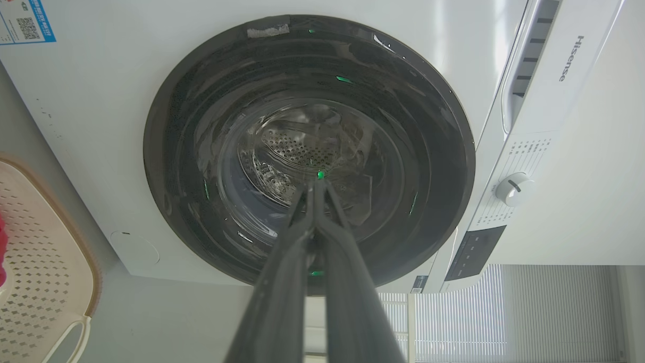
How far is the point at x=100, y=44 from where the picture was taken?
1: 0.073 meters 2: 0.704 meters 3: 0.331 meters 4: 0.156 meters
3
What's the depth of the point at x=173, y=35 in this frame?
1: 0.319 meters 2: 0.511 meters
1
Guess how far the point at x=358, y=92 is from the lens.
1: 2.232 meters 2: 0.617 meters 3: 1.174 meters 4: 0.325 meters
4
The point at x=207, y=5 is how far from the camera?
1: 0.298 meters 2: 0.192 meters
1
